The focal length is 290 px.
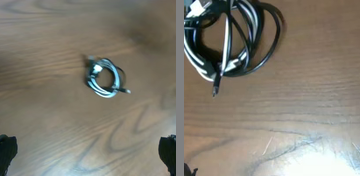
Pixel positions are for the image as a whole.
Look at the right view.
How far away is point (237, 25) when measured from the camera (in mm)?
321

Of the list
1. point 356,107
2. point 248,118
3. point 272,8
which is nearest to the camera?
point 356,107

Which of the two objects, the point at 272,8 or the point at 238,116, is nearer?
the point at 272,8

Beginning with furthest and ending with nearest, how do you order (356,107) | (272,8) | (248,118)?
1. (248,118)
2. (272,8)
3. (356,107)

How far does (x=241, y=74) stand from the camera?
1.126 ft

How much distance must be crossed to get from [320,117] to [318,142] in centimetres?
3.0

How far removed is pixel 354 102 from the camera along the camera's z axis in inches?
12.44

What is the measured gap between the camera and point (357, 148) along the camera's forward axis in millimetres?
319

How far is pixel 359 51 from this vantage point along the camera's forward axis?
0.309 m

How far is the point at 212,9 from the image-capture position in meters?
0.337

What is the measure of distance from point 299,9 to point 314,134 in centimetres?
14.8

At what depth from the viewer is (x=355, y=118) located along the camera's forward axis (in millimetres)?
317

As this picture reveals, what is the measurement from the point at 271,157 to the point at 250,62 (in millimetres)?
119

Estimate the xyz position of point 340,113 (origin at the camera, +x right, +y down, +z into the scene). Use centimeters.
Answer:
(8.0, 3.0, 32.3)

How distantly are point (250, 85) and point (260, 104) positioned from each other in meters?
0.027

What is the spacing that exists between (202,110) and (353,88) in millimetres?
192

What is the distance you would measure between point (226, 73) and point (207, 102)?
5.5cm

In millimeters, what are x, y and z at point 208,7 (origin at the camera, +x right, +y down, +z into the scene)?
(-69, -90, 334)

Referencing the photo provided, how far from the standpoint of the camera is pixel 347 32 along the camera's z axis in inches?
12.29

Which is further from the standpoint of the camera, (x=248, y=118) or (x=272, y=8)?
(x=248, y=118)

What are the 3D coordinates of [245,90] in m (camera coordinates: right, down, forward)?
(-0.030, 0.003, 0.360)

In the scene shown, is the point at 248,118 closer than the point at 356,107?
No

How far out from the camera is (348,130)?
0.321 m
